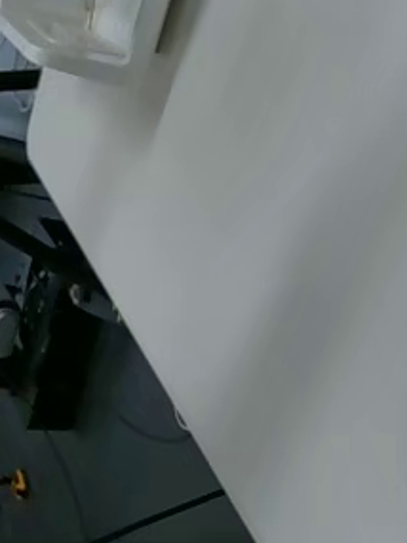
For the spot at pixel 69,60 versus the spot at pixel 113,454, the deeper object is the spot at pixel 113,454.
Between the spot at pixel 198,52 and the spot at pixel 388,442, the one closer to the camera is the spot at pixel 388,442.
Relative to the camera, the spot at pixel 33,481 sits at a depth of 301.6 centimeters.
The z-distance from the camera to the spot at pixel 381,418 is 40.5 centimeters.
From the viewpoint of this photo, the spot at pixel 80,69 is 68.8 centimeters away.
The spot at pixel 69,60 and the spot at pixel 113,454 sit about 189.4 centimeters from each other.
